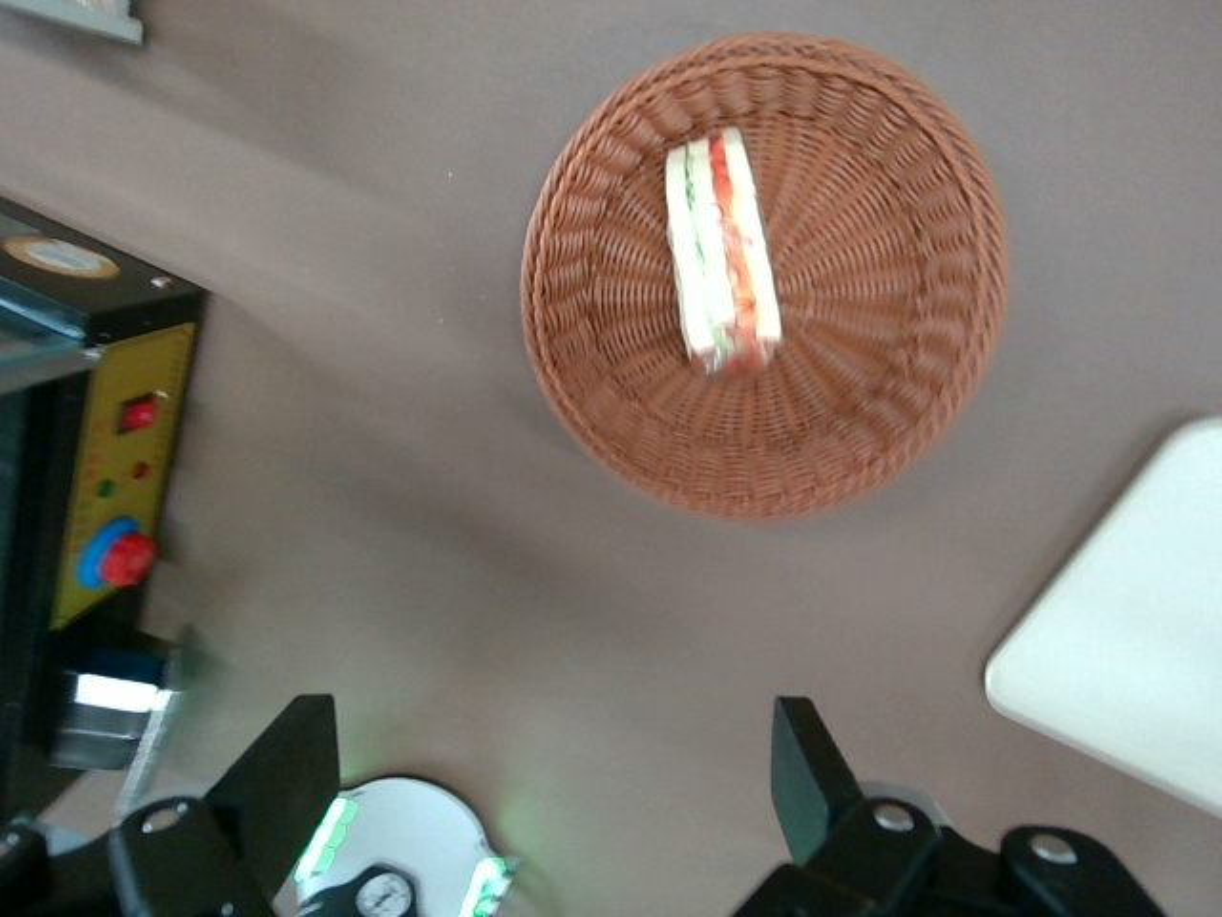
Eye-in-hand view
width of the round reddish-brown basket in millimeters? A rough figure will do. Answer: 291mm
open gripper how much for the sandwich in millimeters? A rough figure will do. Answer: 53mm
